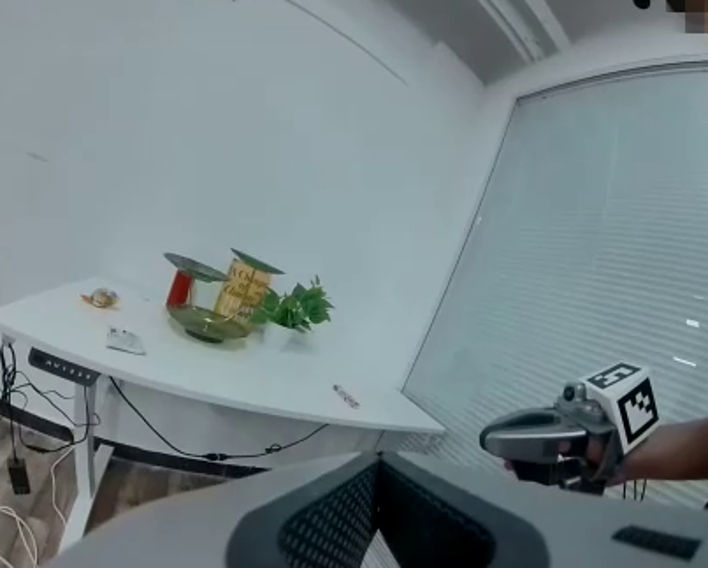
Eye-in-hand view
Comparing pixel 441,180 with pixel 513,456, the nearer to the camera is pixel 513,456.
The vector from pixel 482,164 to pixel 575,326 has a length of 3.0 feet.
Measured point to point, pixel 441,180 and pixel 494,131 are 1.3 feet apart.
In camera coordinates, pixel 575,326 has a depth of 2.0 feet.
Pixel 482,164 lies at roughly 3.9 feet from the camera.
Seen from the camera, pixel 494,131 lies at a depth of 4.0 feet.
